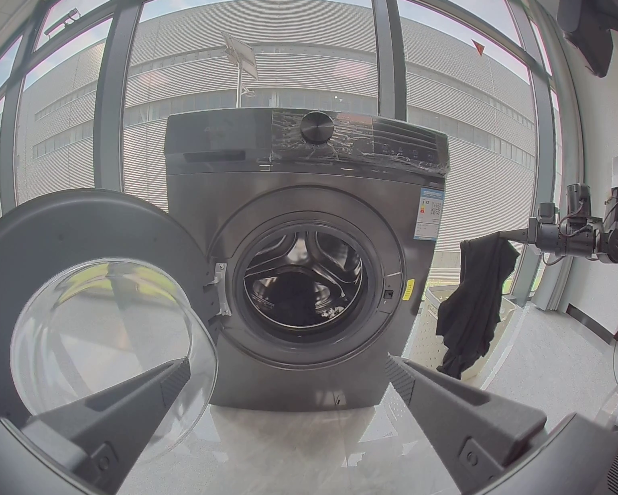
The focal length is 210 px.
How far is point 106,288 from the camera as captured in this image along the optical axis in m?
0.189

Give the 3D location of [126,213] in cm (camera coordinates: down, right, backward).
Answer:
(-4.6, -22.9, -20.4)

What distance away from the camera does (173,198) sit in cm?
36.0

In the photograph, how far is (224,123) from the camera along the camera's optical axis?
0.332m

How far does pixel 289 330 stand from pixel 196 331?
0.317 m

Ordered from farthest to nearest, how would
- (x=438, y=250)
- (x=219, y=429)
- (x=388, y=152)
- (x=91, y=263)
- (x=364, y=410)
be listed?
(x=438, y=250), (x=364, y=410), (x=219, y=429), (x=388, y=152), (x=91, y=263)

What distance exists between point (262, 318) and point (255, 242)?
8.94 inches

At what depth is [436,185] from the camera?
414mm

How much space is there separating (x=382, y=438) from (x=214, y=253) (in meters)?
0.743

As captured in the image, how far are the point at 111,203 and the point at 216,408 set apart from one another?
699mm

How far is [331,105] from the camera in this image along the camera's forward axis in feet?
3.008

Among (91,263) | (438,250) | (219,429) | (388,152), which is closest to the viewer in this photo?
(91,263)

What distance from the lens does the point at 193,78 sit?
0.798m

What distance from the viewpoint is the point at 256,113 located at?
0.338 metres

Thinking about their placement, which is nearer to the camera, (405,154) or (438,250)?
(405,154)

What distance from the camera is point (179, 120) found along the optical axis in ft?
1.046

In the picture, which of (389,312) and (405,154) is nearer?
(405,154)

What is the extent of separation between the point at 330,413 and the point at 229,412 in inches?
13.32

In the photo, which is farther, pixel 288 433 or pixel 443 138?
pixel 288 433

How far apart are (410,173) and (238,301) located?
45.4cm

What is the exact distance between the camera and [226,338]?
46.5 centimetres

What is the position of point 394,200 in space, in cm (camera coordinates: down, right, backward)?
(-9.5, 17.5, -41.0)

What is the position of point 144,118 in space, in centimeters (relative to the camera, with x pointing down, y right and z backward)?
(-70.8, -84.9, -80.1)
